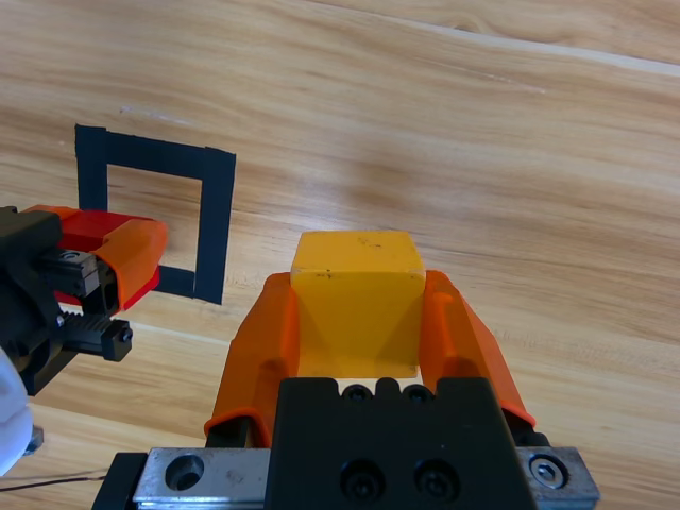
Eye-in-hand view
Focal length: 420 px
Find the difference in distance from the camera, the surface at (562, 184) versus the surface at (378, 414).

~16.6 cm.

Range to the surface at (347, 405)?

~7.9 cm.

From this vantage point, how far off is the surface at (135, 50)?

~23.9 cm.

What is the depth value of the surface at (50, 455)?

~34.4 cm.

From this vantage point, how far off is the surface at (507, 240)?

~25.6 cm.

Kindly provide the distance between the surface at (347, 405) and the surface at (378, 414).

~0.6 cm.

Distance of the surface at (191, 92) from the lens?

~24.3 cm.

